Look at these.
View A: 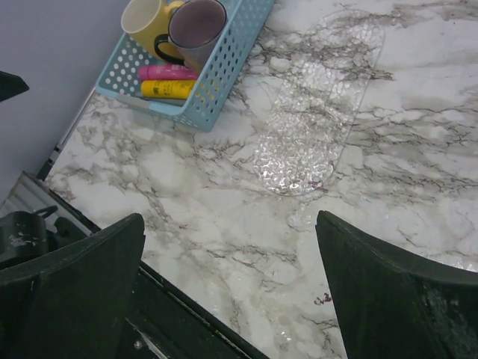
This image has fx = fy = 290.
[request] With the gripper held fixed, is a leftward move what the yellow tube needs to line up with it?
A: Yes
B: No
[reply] B
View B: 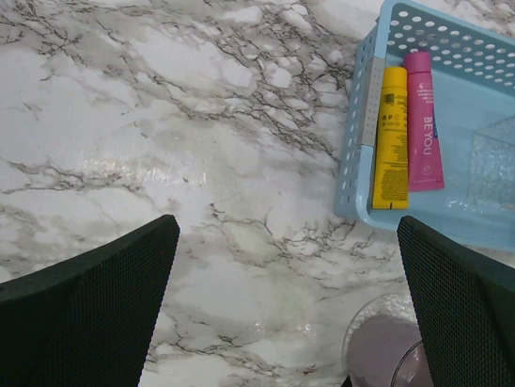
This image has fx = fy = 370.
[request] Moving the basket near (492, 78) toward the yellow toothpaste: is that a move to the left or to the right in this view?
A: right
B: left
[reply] B
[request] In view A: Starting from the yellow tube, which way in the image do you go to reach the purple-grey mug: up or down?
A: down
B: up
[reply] B
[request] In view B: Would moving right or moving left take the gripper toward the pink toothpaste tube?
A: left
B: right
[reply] B
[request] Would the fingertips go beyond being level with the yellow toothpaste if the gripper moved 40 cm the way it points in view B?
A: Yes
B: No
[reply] A
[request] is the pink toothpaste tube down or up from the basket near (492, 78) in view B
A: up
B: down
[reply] B
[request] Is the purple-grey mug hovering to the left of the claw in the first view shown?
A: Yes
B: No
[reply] A
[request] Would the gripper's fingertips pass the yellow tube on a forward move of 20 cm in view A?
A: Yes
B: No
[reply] B
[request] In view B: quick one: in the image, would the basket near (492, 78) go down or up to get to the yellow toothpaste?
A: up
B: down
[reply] B
